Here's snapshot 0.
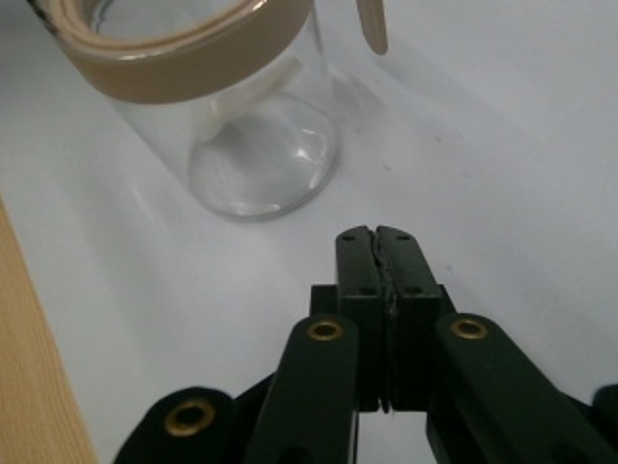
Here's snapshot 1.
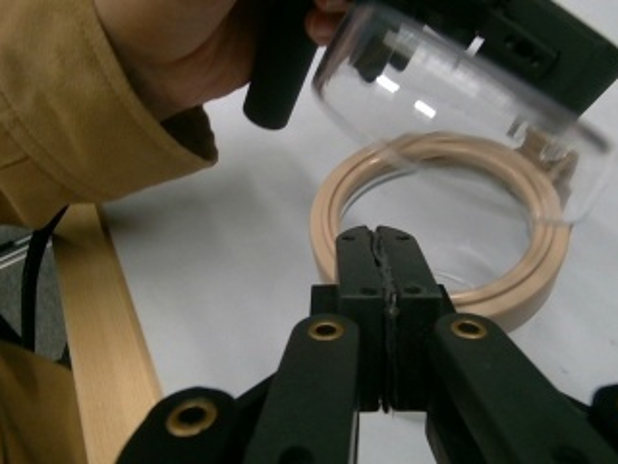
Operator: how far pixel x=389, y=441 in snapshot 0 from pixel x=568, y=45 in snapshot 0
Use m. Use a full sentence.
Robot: A string stretched from pixel x=389, y=441 in snapshot 0 to pixel x=568, y=45 in snapshot 0 would measure 0.201 m.
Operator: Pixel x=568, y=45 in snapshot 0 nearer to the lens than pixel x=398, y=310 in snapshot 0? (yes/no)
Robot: No.
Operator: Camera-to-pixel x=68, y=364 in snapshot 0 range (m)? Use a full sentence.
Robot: Measured from the camera, pixel x=68, y=364 in snapshot 0 is 0.177 m away.
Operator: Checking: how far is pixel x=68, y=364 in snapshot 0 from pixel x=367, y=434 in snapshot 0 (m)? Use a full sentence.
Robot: The distance of pixel x=68, y=364 in snapshot 0 from pixel x=367, y=434 in snapshot 0 is about 0.124 m.
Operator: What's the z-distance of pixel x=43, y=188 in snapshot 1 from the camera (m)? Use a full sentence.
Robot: In camera coordinates, pixel x=43, y=188 in snapshot 1 has a depth of 0.220 m.
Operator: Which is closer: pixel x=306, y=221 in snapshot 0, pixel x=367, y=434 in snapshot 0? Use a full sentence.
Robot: Between pixel x=367, y=434 in snapshot 0 and pixel x=306, y=221 in snapshot 0, the nearer to the camera turns out to be pixel x=367, y=434 in snapshot 0.
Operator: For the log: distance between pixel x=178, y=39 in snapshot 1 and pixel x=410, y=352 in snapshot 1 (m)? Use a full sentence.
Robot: Measured point to point, pixel x=178, y=39 in snapshot 1 and pixel x=410, y=352 in snapshot 1 are 0.156 m apart.
